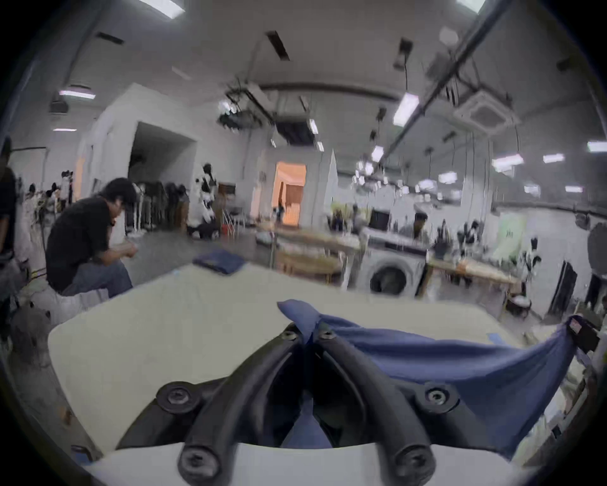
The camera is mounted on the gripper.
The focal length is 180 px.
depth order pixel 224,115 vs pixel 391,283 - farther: pixel 224,115
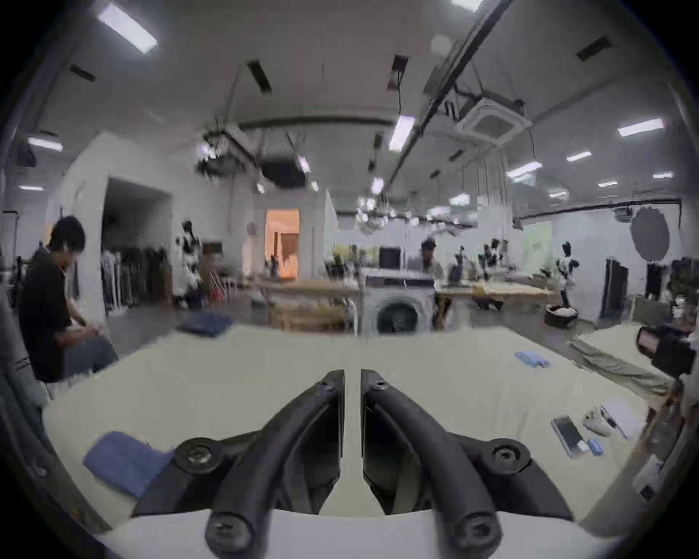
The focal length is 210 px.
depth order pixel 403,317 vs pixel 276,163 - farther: pixel 276,163
